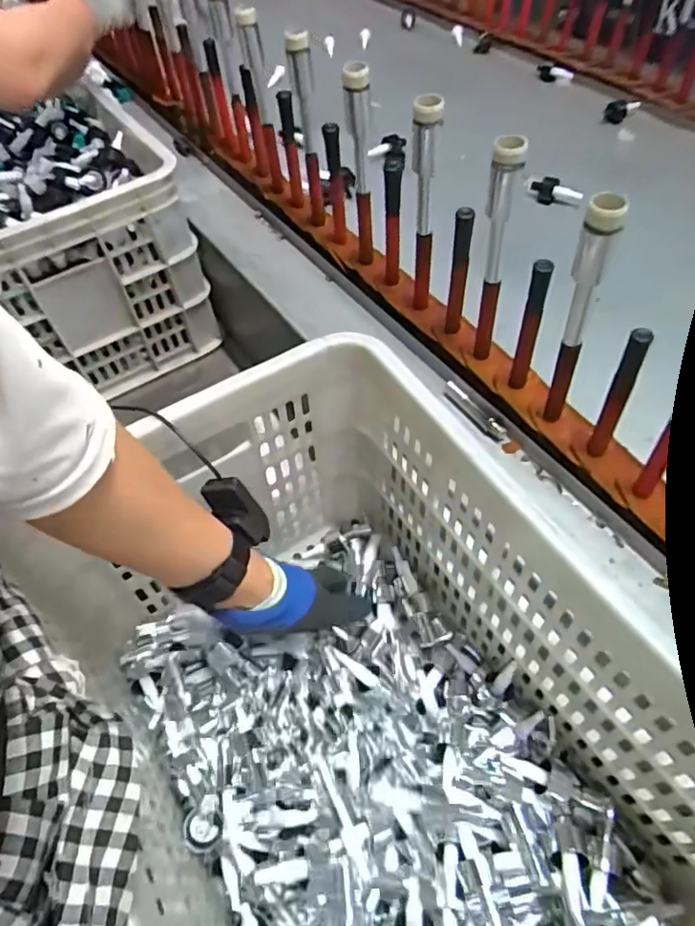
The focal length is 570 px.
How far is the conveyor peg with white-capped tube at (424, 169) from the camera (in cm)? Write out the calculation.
Opposite edges: (427, 94), (427, 308)
Real size ≈ 21.4 cm
Size in the image = 308 − 94 = 214 px
Depth = focal length × real size ÷ size in the image = 570 × 21.4 ÷ 214 = 57.0 cm
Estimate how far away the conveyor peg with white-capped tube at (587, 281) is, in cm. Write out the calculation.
Opposite edges: (615, 194), (543, 416)
Real size ≈ 19.3 cm
Size in the image = √((615 − 543)² + (416 − 194)²) = 233 px
Depth = focal length × real size ÷ size in the image = 570 × 19.3 ÷ 233 = 47.2 cm
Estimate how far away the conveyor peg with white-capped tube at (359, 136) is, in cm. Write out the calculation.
Opposite edges: (354, 62), (359, 263)
Real size ≈ 22.1 cm
Size in the image = √((359 − 354)² + (263 − 62)²) = 201 px
Depth = focal length × real size ÷ size in the image = 570 × 22.1 ÷ 201 = 62.7 cm
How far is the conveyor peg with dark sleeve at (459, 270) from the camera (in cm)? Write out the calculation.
Opposite edges: (466, 207), (449, 334)
Real size ≈ 12.9 cm
Size in the image = √((466 − 449)² + (334 − 207)²) = 128 px
Depth = focal length × real size ÷ size in the image = 570 × 12.9 ÷ 128 = 57.4 cm
